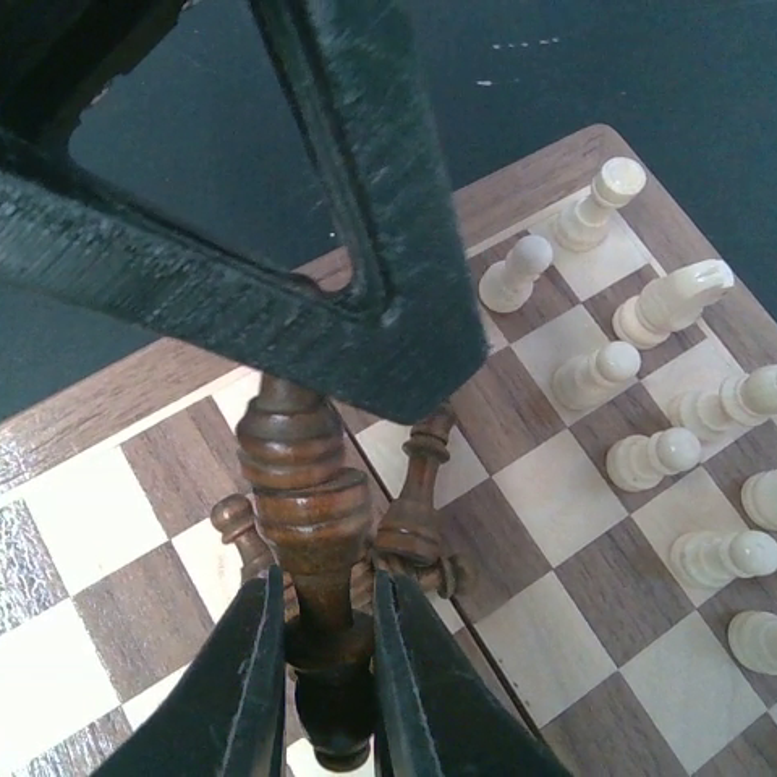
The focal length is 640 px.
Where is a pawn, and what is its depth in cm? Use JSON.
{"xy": [641, 460], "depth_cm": 17.6}
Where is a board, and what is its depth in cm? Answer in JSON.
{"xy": [26, 590], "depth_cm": 16.7}
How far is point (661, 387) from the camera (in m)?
0.197
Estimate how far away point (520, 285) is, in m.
0.188
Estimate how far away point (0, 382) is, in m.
0.207
